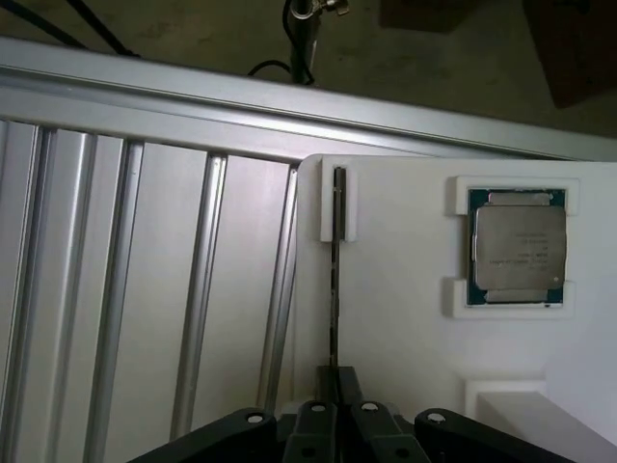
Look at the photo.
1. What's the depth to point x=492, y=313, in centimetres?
17.3 centimetres
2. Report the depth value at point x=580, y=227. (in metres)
0.182 metres
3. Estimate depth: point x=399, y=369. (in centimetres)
17.9 centimetres
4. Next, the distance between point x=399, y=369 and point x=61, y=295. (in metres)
0.164 metres
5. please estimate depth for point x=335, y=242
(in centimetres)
15.9 centimetres
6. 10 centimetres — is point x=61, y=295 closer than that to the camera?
no
